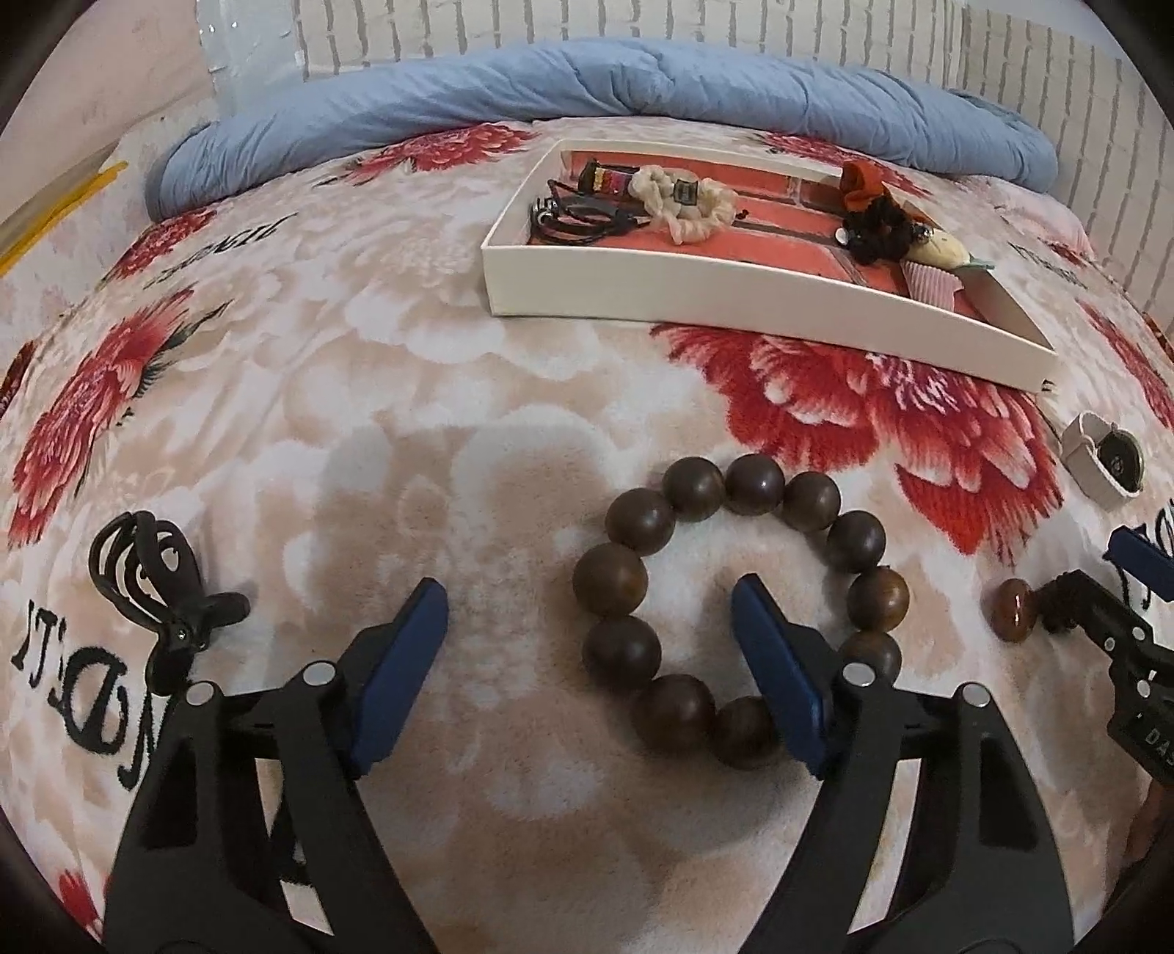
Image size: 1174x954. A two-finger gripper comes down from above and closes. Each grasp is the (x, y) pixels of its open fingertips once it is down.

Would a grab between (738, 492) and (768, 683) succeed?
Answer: No

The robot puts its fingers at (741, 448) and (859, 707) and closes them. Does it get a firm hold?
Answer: Yes

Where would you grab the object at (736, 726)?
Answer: [[708, 454], [868, 696]]

